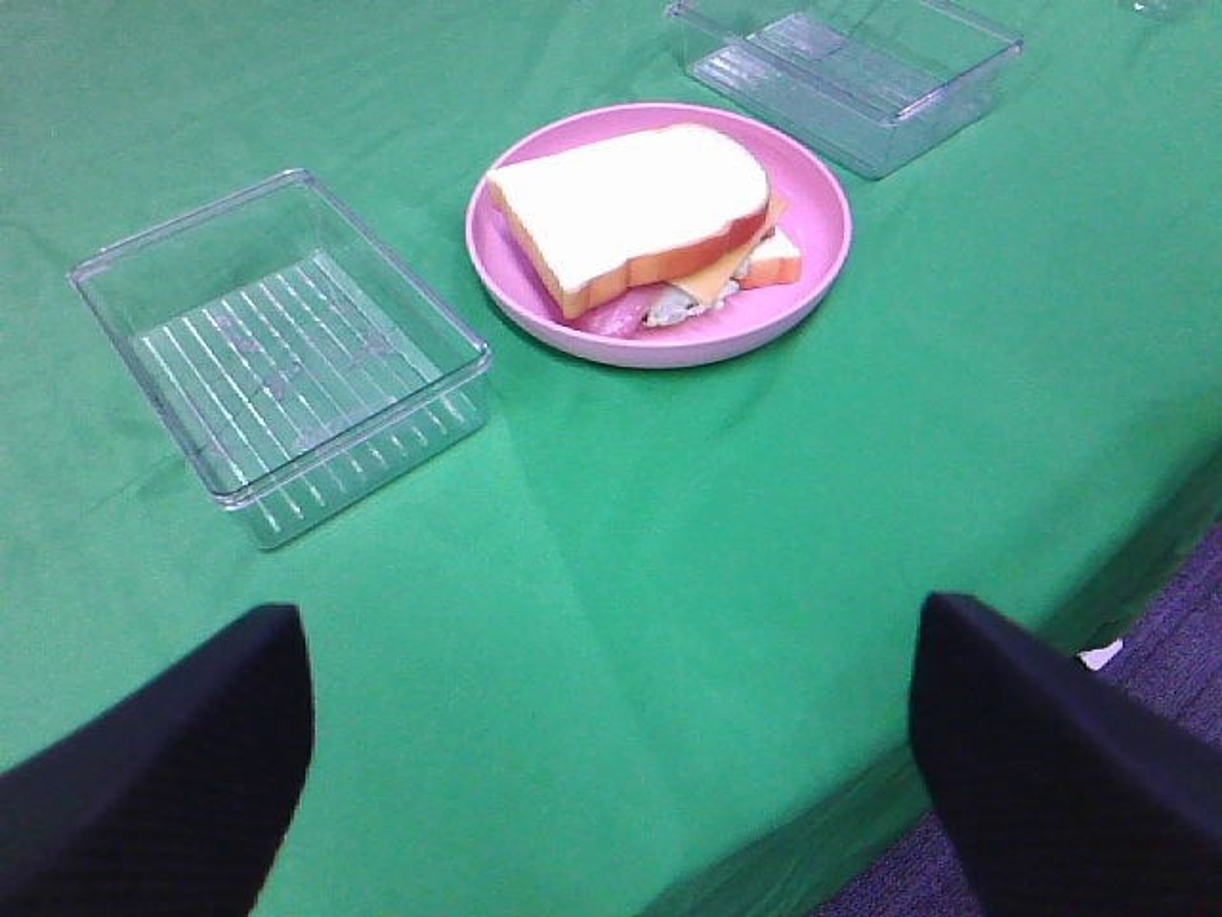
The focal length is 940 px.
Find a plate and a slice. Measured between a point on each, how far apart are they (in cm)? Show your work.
Plate: at (816, 220), depth ≈ 53.3 cm
Slice: at (634, 209), depth ≈ 49.2 cm
Offset across the image ≈ 10.4 cm
Depth offset = 53.3 - 49.2 = 4.1 cm
Total distance = sqrt(offset across the image^2 + depth offset^2) = sqrt(10.4^2 + 4.1^2) = 11.2 cm
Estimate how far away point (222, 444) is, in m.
0.459
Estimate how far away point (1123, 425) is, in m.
0.457
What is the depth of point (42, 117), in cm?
65.3
